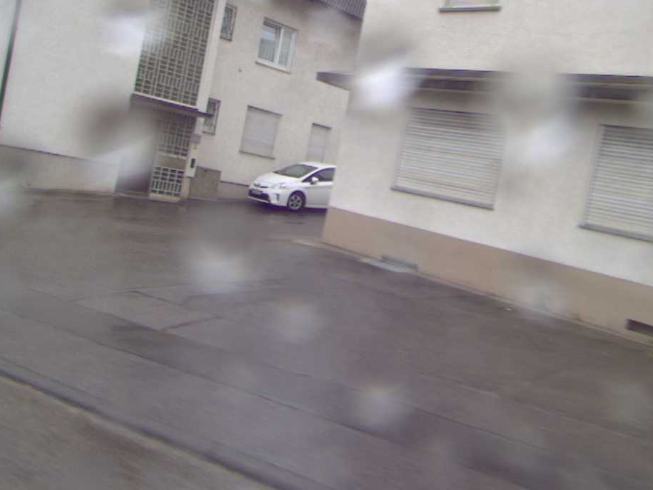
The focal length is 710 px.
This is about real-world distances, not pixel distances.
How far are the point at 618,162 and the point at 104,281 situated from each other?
719cm

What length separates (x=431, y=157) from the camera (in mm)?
12518

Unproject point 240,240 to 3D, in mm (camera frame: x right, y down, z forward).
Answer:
(-1594, -93, 13156)

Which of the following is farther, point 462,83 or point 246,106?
point 246,106

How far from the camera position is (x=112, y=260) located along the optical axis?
967cm

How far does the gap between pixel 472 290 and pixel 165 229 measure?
5959mm

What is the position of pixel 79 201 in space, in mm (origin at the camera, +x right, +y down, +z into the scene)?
(-5861, -1013, 16798)

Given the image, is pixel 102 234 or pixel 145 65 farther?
pixel 145 65

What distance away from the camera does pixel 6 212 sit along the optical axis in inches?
538

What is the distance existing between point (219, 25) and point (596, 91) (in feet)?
42.3

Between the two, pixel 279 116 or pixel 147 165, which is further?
pixel 279 116

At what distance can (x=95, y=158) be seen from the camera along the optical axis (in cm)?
1828

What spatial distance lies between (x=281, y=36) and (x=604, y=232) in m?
15.1

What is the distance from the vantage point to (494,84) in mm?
11064

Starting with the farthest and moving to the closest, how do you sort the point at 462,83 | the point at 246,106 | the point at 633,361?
the point at 246,106
the point at 462,83
the point at 633,361

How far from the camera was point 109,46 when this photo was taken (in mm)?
17898

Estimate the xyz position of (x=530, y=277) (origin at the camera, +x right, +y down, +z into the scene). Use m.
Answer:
(3.14, 0.47, 10.95)

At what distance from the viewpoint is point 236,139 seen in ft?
72.8

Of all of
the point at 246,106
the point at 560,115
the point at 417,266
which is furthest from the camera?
the point at 246,106

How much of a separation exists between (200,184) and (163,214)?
15.1 feet

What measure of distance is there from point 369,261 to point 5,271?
633 cm

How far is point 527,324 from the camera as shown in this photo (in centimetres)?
919

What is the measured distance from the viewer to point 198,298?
805 centimetres
